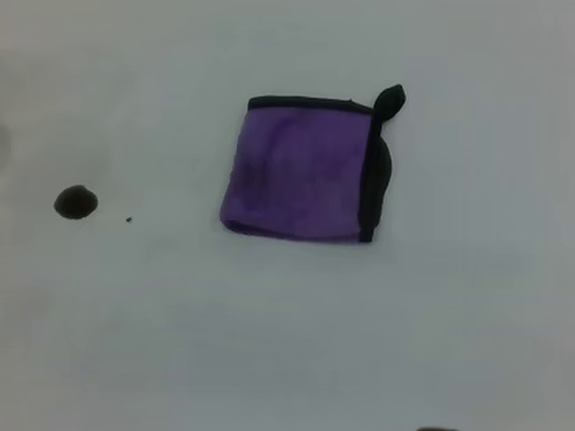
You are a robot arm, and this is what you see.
> What displacement of the stain @ column 78, row 201, in camera-frame left/right, up/down and forward/back, would make it coincide with the rag @ column 307, row 167? Answer in inches.
right 6.6 / up 0.9 / back 0.4
> Is the stain narrower than 2 inches or not? (Y/N)
Y
